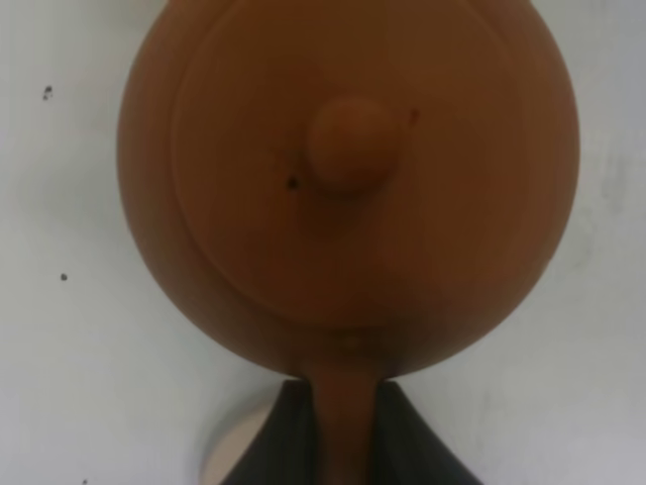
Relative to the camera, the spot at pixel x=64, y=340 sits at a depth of 25.9 cm.
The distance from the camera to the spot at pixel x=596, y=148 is 20.2 cm.
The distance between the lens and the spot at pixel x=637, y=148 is 20.0 cm.
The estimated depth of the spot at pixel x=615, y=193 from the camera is 20.6 cm.
